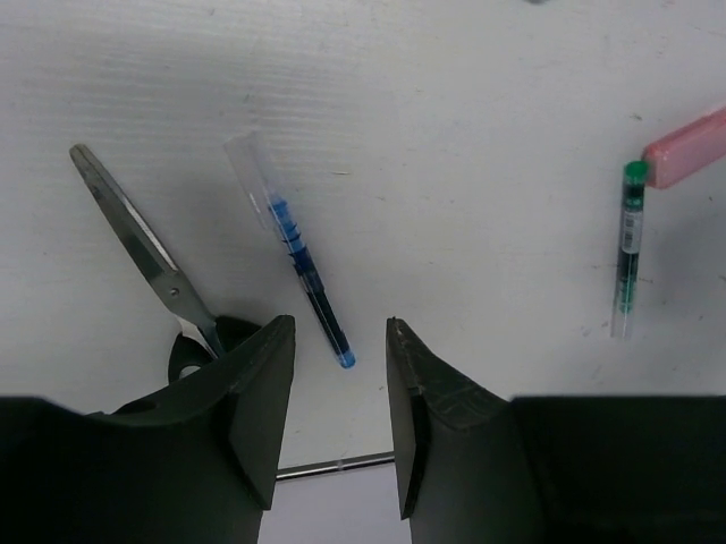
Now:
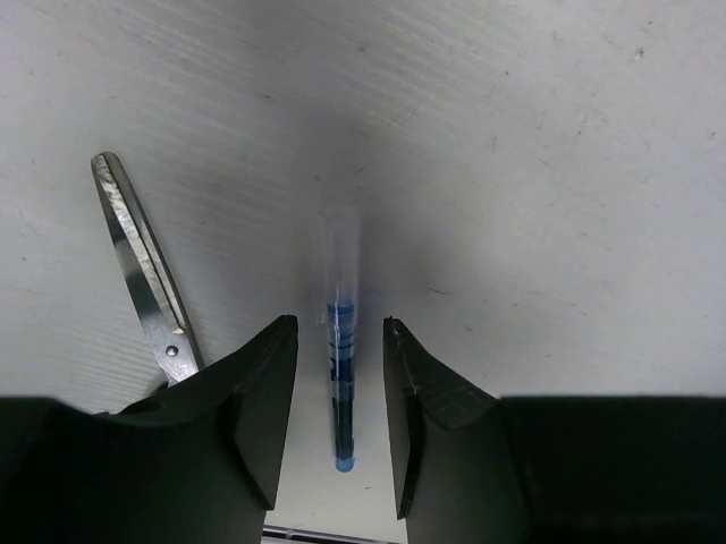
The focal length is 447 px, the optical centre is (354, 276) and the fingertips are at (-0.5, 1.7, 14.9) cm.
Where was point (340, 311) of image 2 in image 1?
[275, 208]
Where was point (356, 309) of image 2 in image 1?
[290, 206]
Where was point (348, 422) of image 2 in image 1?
[329, 312]
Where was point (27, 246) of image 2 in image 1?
[44, 242]
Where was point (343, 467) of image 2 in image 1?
[345, 362]
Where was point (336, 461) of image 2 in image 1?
[337, 357]
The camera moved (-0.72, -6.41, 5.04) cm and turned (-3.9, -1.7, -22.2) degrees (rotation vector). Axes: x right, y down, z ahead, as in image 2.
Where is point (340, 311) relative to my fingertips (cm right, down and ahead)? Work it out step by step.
Match in image 1: (275, 208)
Lens distortion: small
Corrected for the turn = (275, 208) rotated by (3.9, 1.7, 22.2) degrees = (325, 155)
Parallax in y = 155 - 311 = -156 px
Pixels from centre = 155 - 276 = -121 px
Depth = (focal length * move down - pixels from centre * move ahead) / parallax = (447 * (-6.41) - (-121) * 5.04) / (-156) = (-2865.27 - (-609.84)) / (-156) = -2255.43 / (-156) = 14.5 cm
Right of the camera = (x - centre x) * depth / focal length = (340 - 354) * 14.5 / 447 = -0.5 cm
Down from the camera = (y - centre y) * depth / focal length = (311 - 276) * 14.5 / 447 = 1.1 cm
From the fingertips = (right, down, depth) - fingertips = (-0.5, 1.1, 14.5) - (-0.5, 1.7, 14.9) = (0.0, -0.6, -0.4) cm
Would closing now pinch that exact spot? yes
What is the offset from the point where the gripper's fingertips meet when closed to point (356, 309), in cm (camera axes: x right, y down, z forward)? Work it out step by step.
Match in image 1: (290, 206)
Lens distortion: small
Corrected for the turn = (290, 206) rotated by (3.9, 1.7, 22.2) degrees = (340, 159)
Parallax in y = 159 - 309 = -150 px
Pixels from centre = 159 - 276 = -117 px
Depth = (focal length * move down - pixels from centre * move ahead) / parallax = (447 * (-6.41) - (-117) * 5.04) / (-150) = (-2865.27 - (-589.68)) / (-150) = -2275.59 / (-150) = 15.2 cm
Right of the camera = (x - centre x) * depth / focal length = (356 - 354) * 15.2 / 447 = 0.1 cm
Down from the camera = (y - centre y) * depth / focal length = (309 - 276) * 15.2 / 447 = 1.1 cm
From the fingertips = (right, down, depth) - fingertips = (0.1, 1.1, 15.2) - (-0.5, 1.7, 14.9) = (0.6, -0.6, 0.3) cm
Would closing now pinch that exact spot? maybe
